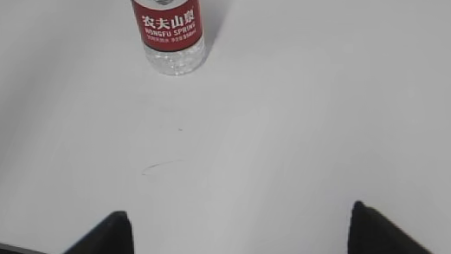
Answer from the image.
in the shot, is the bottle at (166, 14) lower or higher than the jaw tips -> higher
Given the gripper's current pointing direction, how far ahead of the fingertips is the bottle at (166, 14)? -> approximately 29.8 centimetres
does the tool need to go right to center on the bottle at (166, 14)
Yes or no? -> no
